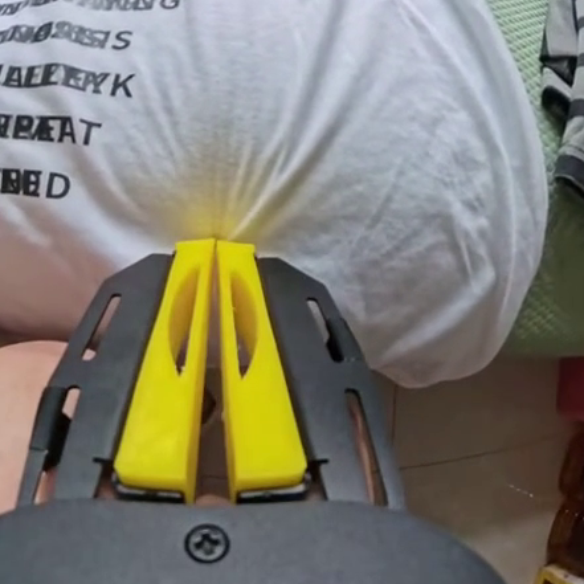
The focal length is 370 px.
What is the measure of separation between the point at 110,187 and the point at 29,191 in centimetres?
4.3

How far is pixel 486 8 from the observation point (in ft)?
0.576

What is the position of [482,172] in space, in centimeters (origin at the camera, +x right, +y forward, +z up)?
(10.1, 17.5, 5.9)

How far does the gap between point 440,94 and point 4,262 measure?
0.248 meters

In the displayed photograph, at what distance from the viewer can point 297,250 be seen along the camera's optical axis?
0.172 m

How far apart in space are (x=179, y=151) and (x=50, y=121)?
0.068 metres

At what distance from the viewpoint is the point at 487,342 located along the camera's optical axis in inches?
8.29

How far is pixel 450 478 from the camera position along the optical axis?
2.359 ft

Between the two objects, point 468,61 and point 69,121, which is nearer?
point 69,121

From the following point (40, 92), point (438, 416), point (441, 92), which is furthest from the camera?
point (438, 416)

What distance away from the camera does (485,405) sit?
74.5cm

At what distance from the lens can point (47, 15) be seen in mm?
137

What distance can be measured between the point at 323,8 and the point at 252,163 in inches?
3.90

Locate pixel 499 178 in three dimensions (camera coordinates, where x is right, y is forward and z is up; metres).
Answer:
(0.112, 0.176, 0.057)

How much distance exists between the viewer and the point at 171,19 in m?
0.151

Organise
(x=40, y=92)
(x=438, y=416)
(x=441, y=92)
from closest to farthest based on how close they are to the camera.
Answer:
(x=40, y=92), (x=441, y=92), (x=438, y=416)

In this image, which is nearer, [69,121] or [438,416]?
[69,121]

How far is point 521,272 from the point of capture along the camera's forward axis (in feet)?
0.621

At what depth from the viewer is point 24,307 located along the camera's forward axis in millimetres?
176

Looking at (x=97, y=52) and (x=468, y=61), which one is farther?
(x=468, y=61)

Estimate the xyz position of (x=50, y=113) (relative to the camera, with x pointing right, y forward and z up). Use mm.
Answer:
(-113, 138, 86)

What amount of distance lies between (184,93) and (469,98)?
14.8 cm

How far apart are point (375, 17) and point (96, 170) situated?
0.551 ft
